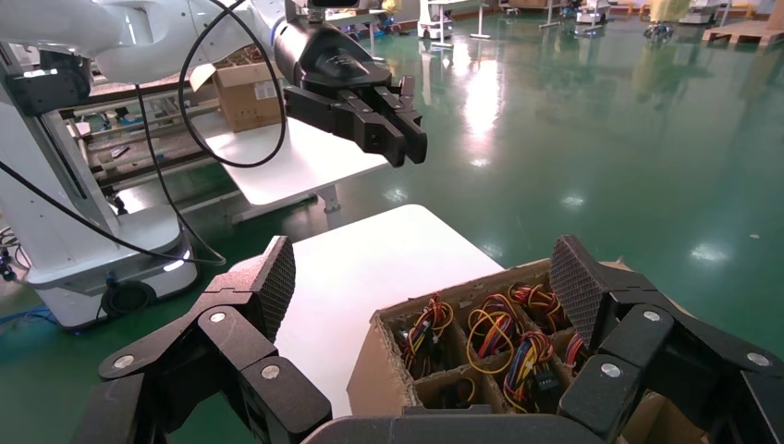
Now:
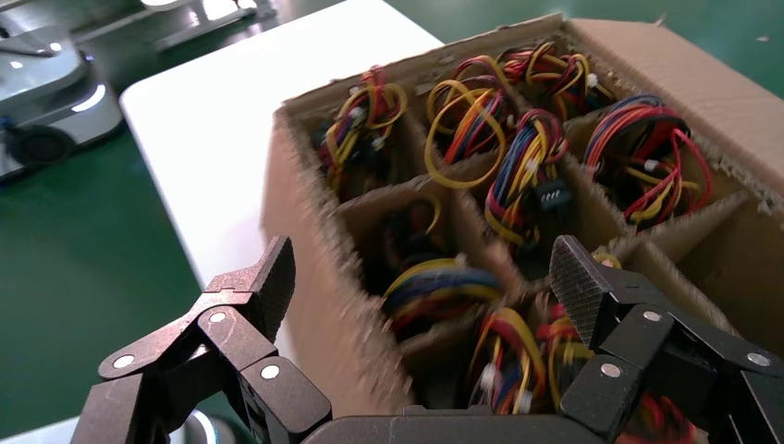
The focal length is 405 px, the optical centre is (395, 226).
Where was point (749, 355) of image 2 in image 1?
on the gripper
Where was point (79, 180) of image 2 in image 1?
[149, 328]
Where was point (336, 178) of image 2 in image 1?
[409, 362]
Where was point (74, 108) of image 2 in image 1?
[165, 268]
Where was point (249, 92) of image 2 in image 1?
[324, 276]
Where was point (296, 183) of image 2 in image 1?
[390, 365]
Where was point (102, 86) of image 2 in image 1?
[188, 250]
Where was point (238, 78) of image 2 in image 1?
[316, 265]
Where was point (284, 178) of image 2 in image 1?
[378, 359]
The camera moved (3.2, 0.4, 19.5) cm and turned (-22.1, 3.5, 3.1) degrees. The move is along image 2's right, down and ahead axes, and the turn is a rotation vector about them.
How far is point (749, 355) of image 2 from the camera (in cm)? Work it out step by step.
Match in image 1: it moves with the camera, so can't triangulate
Estimated depth ≈ 8.8 cm
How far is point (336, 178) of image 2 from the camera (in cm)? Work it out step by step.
Match in image 1: (409, 362)
Lens distortion: small
With the camera's turn undone = (409, 362) rotated by (22.1, -3.5, -3.1) degrees = (387, 201)
Disparity in x = 387 − 336 = 51 px
Pixels from centre = 387 − 395 = -8 px
Depth = (focal length × move right − pixels from centre × move ahead) / disparity = (405 × 3.2 − (-8) × 19.5) / 51 = (1296 − (-156)) / 51 = 1452 / 51 = 28.5 cm
